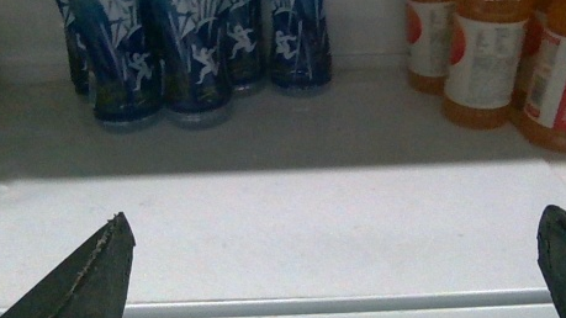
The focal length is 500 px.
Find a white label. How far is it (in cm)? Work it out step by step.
Location: (486, 48)
Edge pixels: (479, 107), (489, 24)
Apparent size = sqrt((489 - 479)**2 + (107 - 24)**2) = 84 px
True size ~ 7.8 cm
Distance = focal length * true size / apparent size = 500 * 7.8 / 84 = 46.4 cm
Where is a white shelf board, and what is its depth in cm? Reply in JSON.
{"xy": [338, 223], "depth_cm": 36.4}
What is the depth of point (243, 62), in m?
0.526
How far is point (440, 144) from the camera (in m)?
0.455
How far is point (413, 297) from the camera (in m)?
0.305
